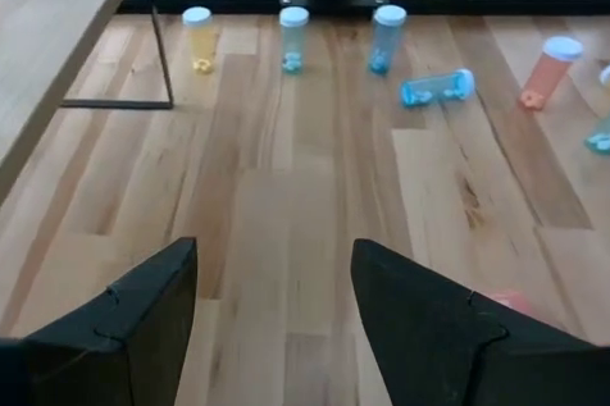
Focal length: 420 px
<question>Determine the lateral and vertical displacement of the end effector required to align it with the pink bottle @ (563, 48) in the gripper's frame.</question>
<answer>Right by 25.2 cm / up by 4.7 cm.</answer>
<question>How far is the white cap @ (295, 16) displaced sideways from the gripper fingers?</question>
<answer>Right by 3.6 cm.</answer>
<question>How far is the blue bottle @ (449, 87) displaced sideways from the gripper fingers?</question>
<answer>Right by 18.2 cm.</answer>
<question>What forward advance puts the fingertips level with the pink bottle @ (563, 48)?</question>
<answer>Around 26.3 cm.</answer>
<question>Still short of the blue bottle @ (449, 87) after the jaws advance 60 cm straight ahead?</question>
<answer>No.</answer>
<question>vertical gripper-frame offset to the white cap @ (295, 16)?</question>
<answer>Up by 7.4 cm.</answer>
